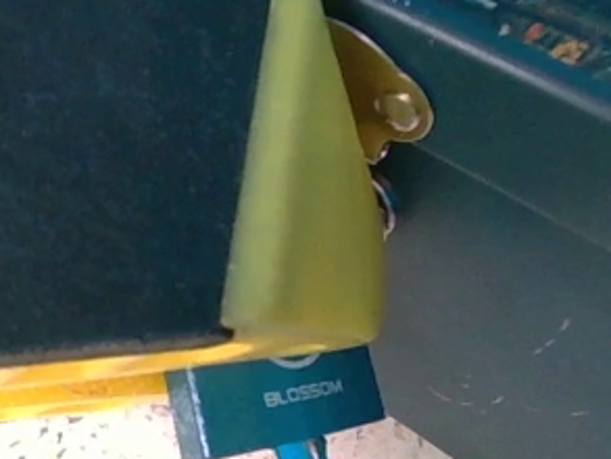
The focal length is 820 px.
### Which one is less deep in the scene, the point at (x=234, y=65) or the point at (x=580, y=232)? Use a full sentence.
Checking the point at (x=234, y=65) against the point at (x=580, y=232), the one with less depth is the point at (x=234, y=65).

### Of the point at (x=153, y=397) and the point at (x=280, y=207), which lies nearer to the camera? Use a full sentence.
Between the point at (x=153, y=397) and the point at (x=280, y=207), the one closer to the camera is the point at (x=280, y=207).

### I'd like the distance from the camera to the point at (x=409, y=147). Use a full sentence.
In camera coordinates, the point at (x=409, y=147) has a depth of 9.7 cm.

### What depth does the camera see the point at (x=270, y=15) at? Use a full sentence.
The estimated depth of the point at (x=270, y=15) from the camera is 7.1 cm.

